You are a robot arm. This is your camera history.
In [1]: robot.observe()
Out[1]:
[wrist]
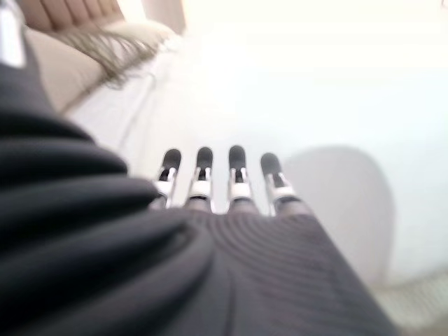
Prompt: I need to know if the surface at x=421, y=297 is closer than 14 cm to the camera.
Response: No

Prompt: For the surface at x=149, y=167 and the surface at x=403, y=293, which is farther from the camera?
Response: surface at x=149, y=167

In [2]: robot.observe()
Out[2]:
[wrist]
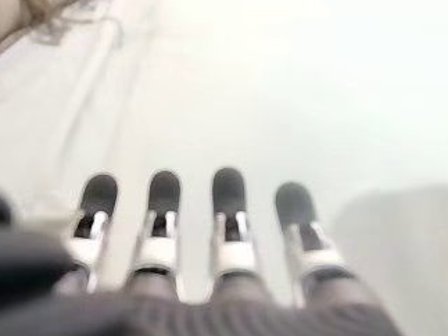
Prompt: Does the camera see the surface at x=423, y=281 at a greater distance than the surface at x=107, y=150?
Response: No

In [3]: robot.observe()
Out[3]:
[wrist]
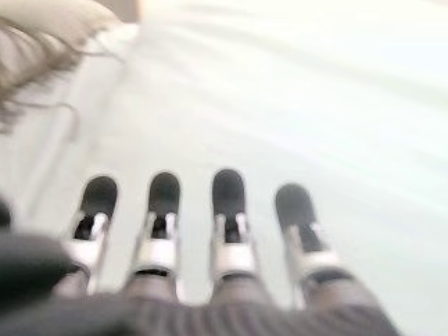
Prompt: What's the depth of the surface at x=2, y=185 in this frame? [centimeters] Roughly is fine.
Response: 57

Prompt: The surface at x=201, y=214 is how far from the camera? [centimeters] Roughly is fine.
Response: 46

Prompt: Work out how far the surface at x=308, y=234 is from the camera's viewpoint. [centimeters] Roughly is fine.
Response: 11

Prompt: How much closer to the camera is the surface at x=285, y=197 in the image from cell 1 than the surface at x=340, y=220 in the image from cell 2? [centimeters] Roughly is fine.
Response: 26

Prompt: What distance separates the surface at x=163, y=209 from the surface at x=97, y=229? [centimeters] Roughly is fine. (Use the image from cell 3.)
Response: 2

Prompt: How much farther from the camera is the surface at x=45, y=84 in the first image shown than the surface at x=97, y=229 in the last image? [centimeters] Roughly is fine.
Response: 50

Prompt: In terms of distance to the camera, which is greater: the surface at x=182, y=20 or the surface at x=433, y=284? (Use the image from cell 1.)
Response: surface at x=182, y=20

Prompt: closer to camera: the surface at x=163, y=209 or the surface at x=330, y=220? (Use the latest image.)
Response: surface at x=163, y=209

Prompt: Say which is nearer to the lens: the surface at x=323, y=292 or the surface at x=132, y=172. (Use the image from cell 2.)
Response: surface at x=323, y=292

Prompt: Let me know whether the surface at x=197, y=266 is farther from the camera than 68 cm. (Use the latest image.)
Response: No

